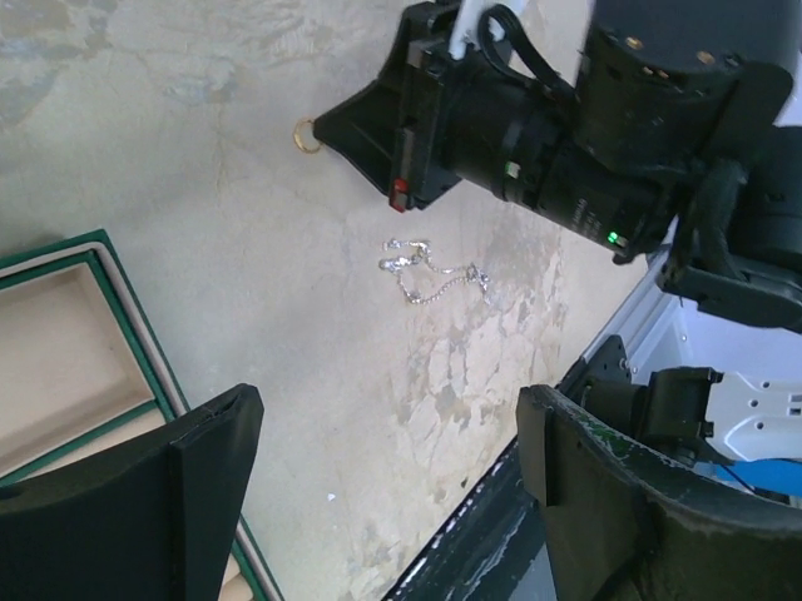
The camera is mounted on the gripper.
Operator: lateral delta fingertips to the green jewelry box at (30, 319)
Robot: 145 millimetres to the left
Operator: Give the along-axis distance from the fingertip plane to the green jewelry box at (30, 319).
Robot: ~54 millimetres
